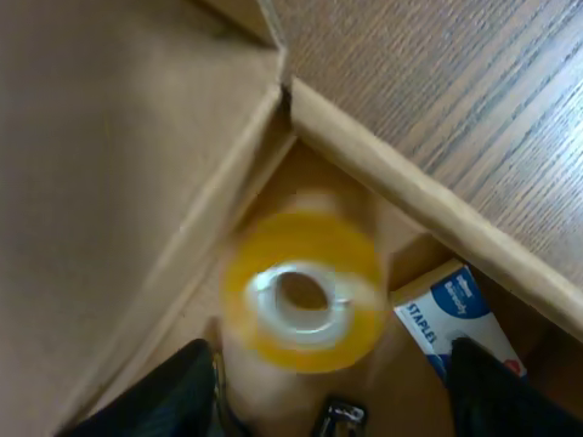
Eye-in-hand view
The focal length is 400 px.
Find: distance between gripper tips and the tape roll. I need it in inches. 1.8 inches.
